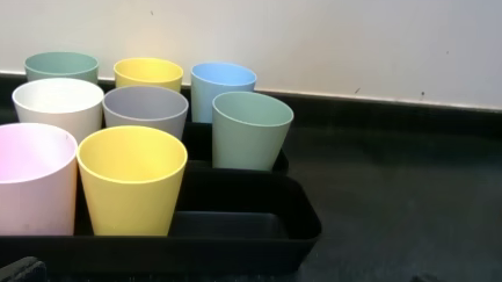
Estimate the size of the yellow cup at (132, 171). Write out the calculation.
Real size ≈ 8.2 cm
Endpoints: (132, 125), (132, 235)
Size in pixels = 235 − 125 = 110 px
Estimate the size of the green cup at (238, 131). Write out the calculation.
Real size ≈ 6.4 cm
Endpoints: (213, 131), (286, 131)
Size in pixels = 286 − 213 = 73 px
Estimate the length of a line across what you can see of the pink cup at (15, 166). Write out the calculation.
Real size ≈ 7.9 cm
Endpoints: (15, 123), (15, 235)
Size in pixels = 235 − 123 = 112 px
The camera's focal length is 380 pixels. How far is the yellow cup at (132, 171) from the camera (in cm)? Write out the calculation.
Depth = focal length × real size / size in pixels = 380 × 8.2 / 110 = 28.3 cm
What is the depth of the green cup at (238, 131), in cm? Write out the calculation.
Depth = focal length × real size / size in pixels = 380 × 6.4 / 73 = 33.3 cm
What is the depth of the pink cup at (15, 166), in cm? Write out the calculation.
Depth = focal length × real size / size in pixels = 380 × 7.9 / 112 = 26.8 cm
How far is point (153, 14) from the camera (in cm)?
43.2
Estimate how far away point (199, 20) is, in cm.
44.1
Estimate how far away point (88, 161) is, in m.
0.263
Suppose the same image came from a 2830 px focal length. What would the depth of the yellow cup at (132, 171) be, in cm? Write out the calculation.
Depth = focal length × real size / size in pixels = 2830 × 8.2 / 110 = 211.0 cm
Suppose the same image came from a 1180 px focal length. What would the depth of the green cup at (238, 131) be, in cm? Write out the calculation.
Depth = focal length × real size / size in pixels = 1180 × 6.4 / 73 = 103.5 cm
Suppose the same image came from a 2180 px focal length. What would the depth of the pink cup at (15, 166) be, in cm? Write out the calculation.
Depth = focal length × real size / size in pixels = 2180 × 7.9 / 112 = 153.8 cm
